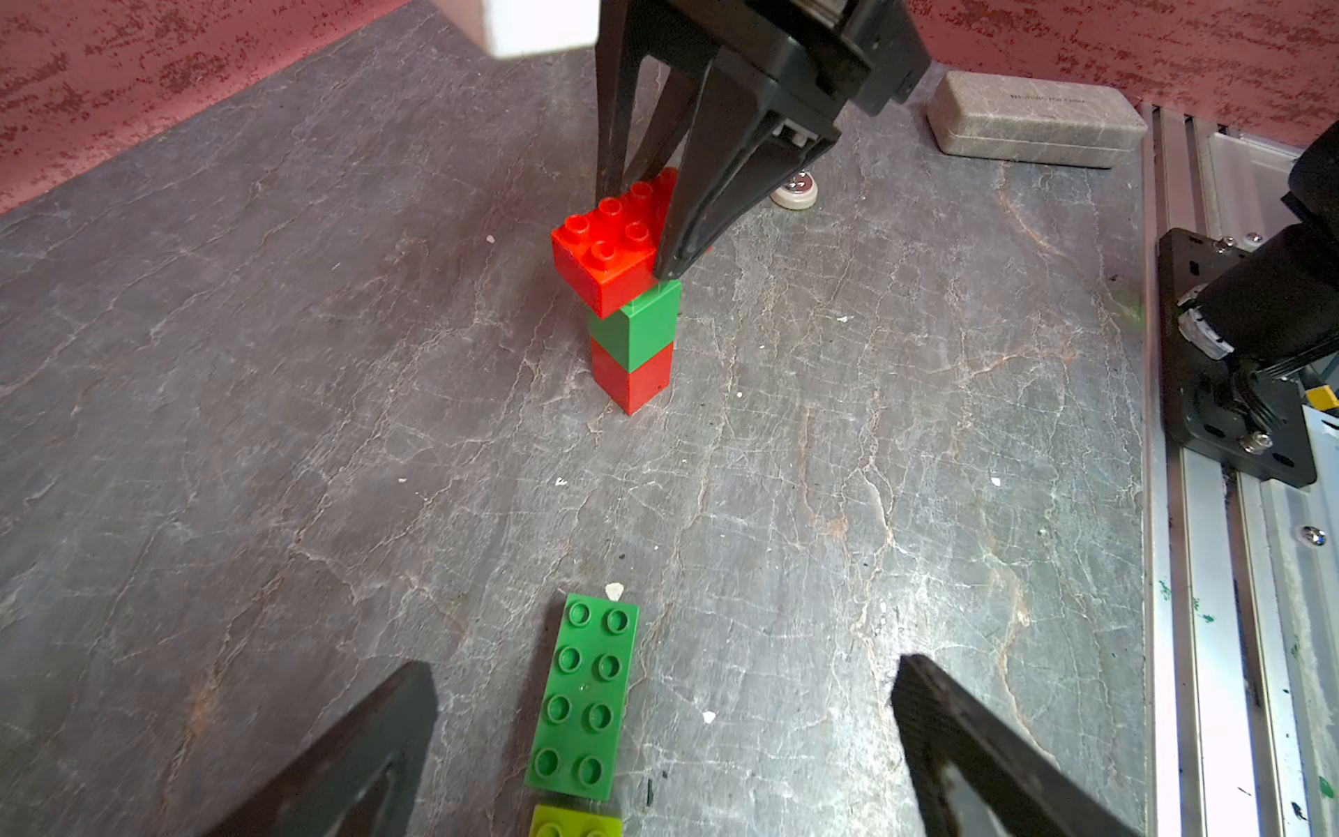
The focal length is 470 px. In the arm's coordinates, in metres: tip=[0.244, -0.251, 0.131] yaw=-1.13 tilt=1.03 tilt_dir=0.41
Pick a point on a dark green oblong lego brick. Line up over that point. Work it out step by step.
Dark green oblong lego brick: at (634, 333)
Where the gripper would land: (650, 707)
Gap right in the picture ≈ -0.011 m
Gap up in the picture ≈ 0.134 m
Picture right, in the arm's axes = (cos(yaw), sin(yaw)) = (cos(-1.13), sin(-1.13)) = (0.427, -0.904)
Picture up, in the arm's axes = (-sin(yaw), cos(yaw)) = (0.904, 0.427)
Move = gap right × picture right + gap up × picture up = -0.011 × (0.427, -0.904) + 0.134 × (0.904, 0.427) = (0.116, 0.067) m
Target = tip + move = (0.244, -0.251) + (0.116, 0.067) = (0.360, -0.184) m
Length of the move = √(0.116² + 0.067²) = 0.134 m
Lined up to begin with (within 0.02 m)? 0.134 ≥ 0.02, so no
